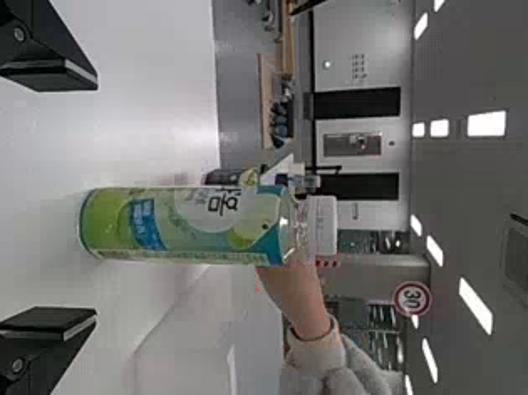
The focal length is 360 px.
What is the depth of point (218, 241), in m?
0.250
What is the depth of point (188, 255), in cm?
26.4
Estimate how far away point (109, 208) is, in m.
0.270
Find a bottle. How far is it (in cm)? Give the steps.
Position in the image: (183, 225)
Edge pixels: (207, 188), (207, 263)
Size in the image = 263 − 188 = 75 px
True size ≈ 5.5 cm
Depth = focal length × true size / size in the image = 360 × 5.5 / 75 = 26.4 cm
